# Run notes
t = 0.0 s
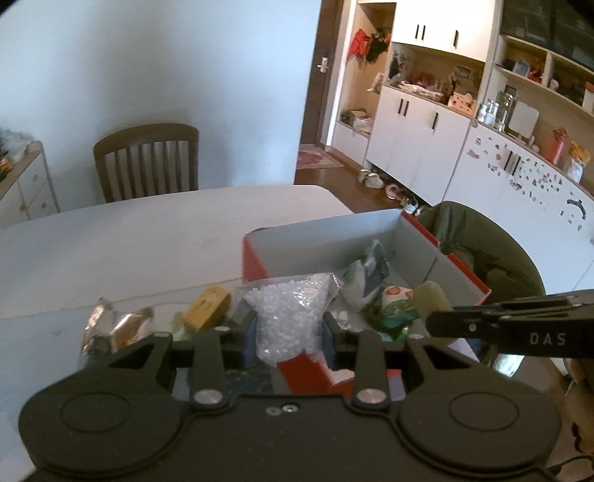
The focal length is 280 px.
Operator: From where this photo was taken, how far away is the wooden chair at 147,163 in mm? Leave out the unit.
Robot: 954
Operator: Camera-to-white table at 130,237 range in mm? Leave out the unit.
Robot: 442
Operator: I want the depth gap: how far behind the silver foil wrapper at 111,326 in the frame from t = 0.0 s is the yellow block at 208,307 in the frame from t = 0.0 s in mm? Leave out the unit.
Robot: 65
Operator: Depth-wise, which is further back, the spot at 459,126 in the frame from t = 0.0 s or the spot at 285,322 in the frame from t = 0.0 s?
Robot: spot at 459,126 in the frame from t = 0.0 s
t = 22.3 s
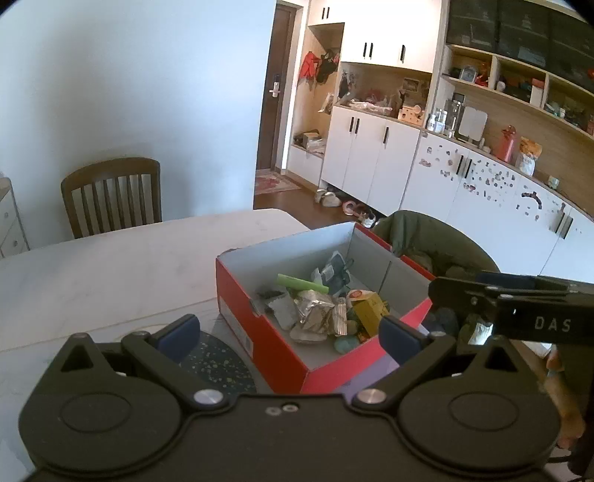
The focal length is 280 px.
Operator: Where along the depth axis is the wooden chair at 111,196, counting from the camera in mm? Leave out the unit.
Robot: 930
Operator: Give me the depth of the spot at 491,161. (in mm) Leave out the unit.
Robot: 1309
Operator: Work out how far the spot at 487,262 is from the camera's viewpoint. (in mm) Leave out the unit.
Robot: 615
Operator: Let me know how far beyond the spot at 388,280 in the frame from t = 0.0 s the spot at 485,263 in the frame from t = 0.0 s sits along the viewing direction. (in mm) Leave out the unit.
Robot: 192
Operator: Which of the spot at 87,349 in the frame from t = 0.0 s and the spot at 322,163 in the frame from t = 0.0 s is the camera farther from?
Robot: spot at 322,163 in the frame from t = 0.0 s
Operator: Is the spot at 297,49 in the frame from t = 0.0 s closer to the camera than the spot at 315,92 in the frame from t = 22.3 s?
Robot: Yes.
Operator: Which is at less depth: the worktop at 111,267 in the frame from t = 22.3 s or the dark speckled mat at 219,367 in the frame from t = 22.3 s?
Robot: dark speckled mat
